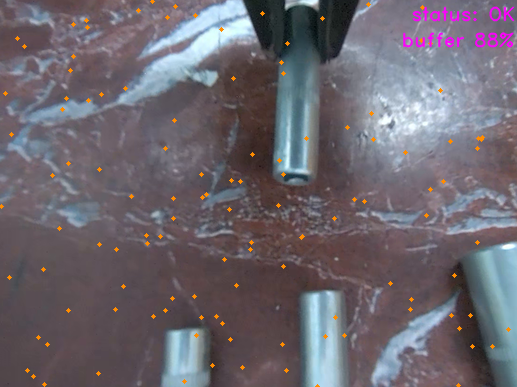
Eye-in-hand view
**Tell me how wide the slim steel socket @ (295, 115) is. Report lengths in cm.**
1.2 cm wide.

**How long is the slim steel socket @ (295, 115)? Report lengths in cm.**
Roughly 4.7 cm at its longest.

